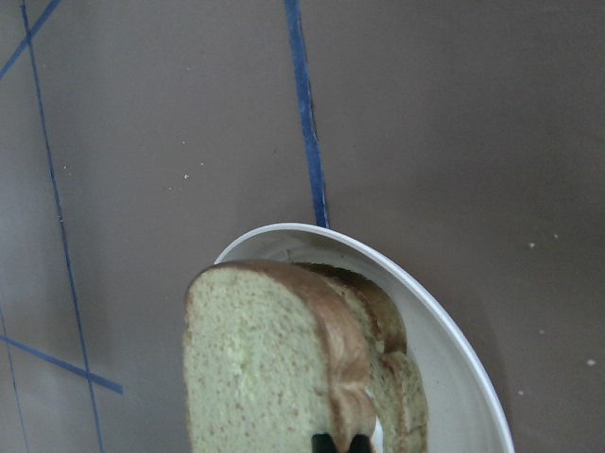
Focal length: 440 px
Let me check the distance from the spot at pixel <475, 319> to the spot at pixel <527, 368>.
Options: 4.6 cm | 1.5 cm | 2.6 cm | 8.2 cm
2.6 cm
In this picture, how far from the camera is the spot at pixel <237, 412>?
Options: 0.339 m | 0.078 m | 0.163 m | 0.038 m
0.163 m
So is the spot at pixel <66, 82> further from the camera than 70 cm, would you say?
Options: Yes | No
No
